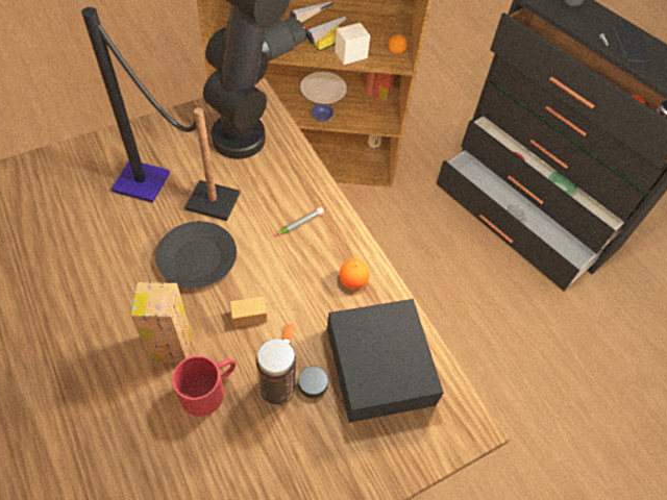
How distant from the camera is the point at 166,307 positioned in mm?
1043

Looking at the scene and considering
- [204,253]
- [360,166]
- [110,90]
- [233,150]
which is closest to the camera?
[110,90]

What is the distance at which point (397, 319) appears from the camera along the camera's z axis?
1194 mm

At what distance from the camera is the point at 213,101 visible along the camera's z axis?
1.39 meters

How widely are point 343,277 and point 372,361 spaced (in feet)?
0.67

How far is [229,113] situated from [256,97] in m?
0.07

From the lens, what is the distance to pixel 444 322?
218.5 centimetres

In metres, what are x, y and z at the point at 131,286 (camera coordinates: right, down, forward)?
(-0.415, 0.076, 1.278)

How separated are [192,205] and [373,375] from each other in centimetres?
56.7

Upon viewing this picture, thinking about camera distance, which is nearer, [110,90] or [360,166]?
[110,90]

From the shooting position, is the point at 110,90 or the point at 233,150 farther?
the point at 233,150

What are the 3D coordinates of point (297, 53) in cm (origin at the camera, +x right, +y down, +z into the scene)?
(-11.8, -64.5, 204.3)

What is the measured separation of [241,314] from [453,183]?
56.02 inches

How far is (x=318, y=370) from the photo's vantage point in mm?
1177

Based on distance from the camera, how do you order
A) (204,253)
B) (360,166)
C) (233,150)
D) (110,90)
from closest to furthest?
(110,90) → (204,253) → (233,150) → (360,166)

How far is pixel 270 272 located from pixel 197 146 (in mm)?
400

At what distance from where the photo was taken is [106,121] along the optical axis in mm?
2616

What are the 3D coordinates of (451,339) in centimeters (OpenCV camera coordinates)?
(40.9, 30.8, 215.1)

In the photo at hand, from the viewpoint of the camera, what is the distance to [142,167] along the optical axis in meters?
1.38

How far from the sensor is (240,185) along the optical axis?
1.44 metres

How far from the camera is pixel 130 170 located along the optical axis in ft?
4.68

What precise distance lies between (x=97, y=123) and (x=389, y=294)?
1.82m
